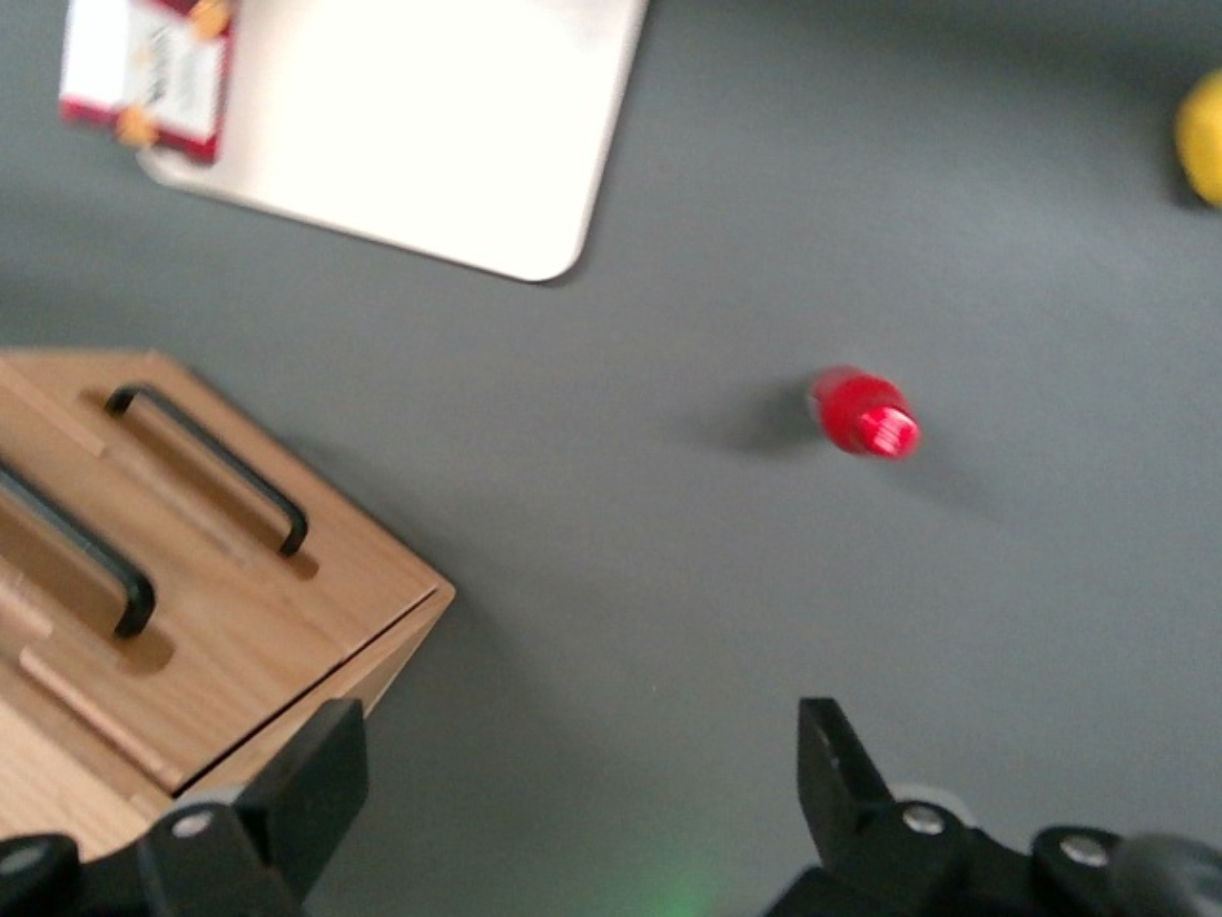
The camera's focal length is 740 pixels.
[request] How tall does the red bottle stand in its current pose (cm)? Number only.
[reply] 18.8
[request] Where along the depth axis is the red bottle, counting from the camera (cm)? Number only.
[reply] 41.7
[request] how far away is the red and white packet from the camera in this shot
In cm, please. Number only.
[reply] 51.5
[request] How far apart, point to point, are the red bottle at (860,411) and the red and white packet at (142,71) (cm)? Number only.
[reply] 54.4
